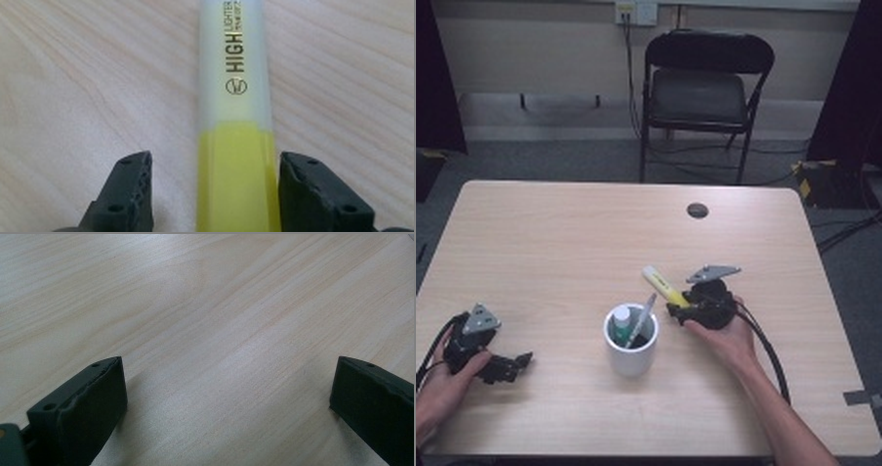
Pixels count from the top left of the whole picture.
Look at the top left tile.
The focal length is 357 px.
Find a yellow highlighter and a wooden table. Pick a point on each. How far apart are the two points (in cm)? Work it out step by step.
Yellow highlighter: pixel (236, 128), depth ≈ 11.1 cm
Wooden table: pixel (2, 69), depth ≈ 15.0 cm
Offset across the image ≈ 9.8 cm
Depth offset = 15.0 − 11.1 = 3.9 cm
Straight-line distance = √(offset across the image² + depth offset²) = √(9.8² + 3.9²) = 10.5 cm
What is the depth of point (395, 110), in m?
0.127
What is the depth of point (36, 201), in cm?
11.9
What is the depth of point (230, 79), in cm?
12.0
